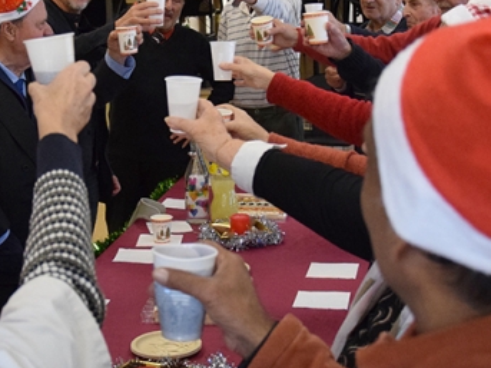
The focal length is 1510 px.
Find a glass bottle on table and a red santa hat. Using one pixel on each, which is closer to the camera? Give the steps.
Glass bottle on table: pixel (196, 186), depth ≈ 495.1 cm
Red santa hat: pixel (490, 5), depth ≈ 410.5 cm
Compare the depths: 410.5 < 495.1
Closer to the camera: red santa hat
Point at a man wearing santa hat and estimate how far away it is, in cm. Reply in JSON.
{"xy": [0, 153], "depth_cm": 441.8}
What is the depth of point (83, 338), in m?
2.59
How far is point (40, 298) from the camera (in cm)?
258.6
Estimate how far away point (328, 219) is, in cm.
333.9
